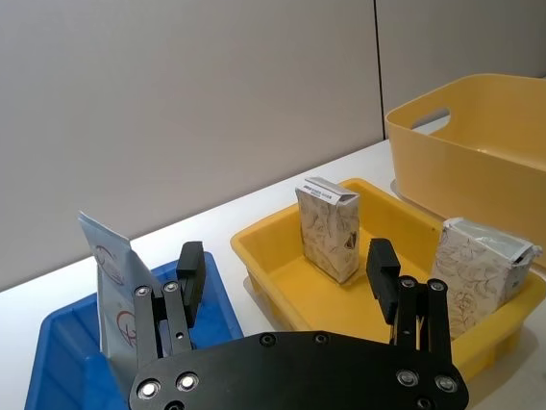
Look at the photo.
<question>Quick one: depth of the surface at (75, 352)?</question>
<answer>40.6 cm</answer>
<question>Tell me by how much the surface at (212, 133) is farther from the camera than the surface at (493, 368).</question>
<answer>23.9 cm</answer>
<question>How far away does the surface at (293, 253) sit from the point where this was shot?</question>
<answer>46.8 cm</answer>
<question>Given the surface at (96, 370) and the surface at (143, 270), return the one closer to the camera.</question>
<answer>the surface at (143, 270)</answer>
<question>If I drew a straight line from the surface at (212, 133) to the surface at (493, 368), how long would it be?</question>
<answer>44.1 cm</answer>
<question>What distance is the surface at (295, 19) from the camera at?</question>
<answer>54.2 cm</answer>
